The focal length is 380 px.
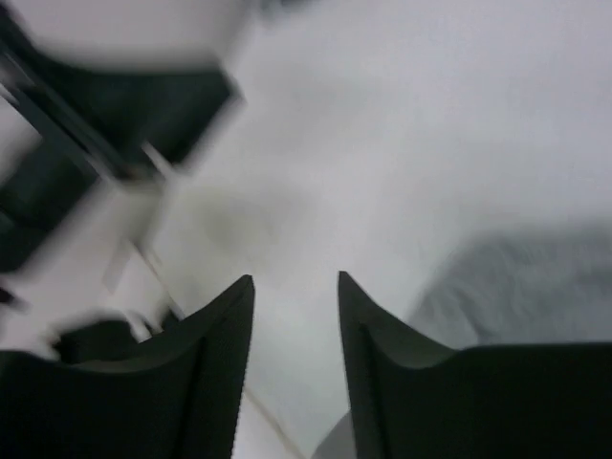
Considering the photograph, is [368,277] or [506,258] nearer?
[506,258]

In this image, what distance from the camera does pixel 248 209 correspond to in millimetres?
452

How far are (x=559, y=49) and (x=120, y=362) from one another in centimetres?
33.5

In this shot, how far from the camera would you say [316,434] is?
317mm

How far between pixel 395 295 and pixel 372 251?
0.147ft

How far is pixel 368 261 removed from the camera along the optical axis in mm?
327

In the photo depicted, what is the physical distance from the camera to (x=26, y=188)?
230mm

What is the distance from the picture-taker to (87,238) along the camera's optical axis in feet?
2.121

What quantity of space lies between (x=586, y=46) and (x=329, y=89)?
0.763ft

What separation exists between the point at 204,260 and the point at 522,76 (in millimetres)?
390

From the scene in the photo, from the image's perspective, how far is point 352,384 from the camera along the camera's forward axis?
96 mm

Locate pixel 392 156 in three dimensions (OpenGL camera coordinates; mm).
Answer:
(76, 69, -338)

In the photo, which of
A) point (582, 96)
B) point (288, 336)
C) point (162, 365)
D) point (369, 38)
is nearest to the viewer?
point (162, 365)

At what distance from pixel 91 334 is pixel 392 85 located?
0.378 metres

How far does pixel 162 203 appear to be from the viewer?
0.596 m

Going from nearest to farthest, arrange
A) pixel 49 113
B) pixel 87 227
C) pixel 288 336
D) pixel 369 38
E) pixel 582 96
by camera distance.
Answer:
pixel 49 113 < pixel 582 96 < pixel 288 336 < pixel 369 38 < pixel 87 227

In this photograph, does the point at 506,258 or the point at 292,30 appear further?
the point at 292,30

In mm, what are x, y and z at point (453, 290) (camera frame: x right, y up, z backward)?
(107, -42, -275)

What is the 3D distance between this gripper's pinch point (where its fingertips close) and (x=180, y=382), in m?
0.088

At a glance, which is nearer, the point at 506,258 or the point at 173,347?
the point at 173,347

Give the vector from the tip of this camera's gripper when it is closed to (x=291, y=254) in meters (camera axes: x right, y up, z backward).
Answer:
(-0.012, -0.003, -0.238)

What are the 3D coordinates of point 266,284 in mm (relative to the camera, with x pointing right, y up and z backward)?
(-44, -55, -400)

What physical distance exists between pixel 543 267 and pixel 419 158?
130 millimetres

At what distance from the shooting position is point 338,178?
37.2 centimetres

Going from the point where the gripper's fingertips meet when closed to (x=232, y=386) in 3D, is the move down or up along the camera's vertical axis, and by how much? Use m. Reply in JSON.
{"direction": "down", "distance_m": 0.023}

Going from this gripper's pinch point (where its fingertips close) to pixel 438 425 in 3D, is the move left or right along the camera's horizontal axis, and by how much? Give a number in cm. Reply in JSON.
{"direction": "right", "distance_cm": 2.0}

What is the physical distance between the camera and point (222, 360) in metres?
0.091
